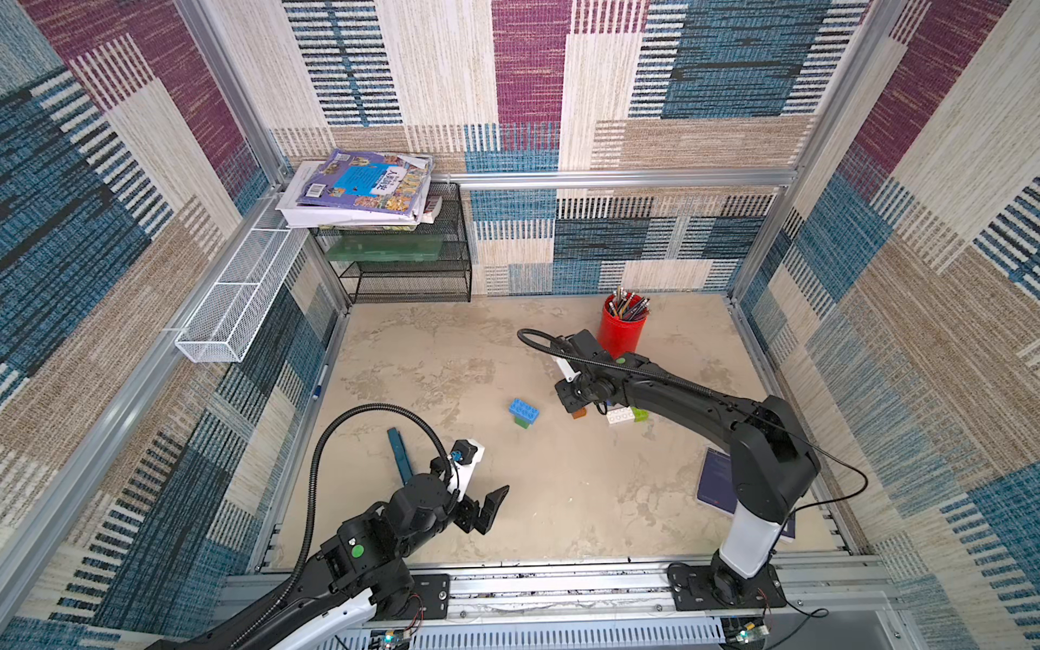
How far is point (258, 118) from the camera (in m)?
0.85
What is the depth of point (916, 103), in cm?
68.7
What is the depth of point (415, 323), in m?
1.18
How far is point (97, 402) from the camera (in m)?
0.55
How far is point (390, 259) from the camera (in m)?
0.96
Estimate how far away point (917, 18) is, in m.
0.69
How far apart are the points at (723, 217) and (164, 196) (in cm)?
117.7
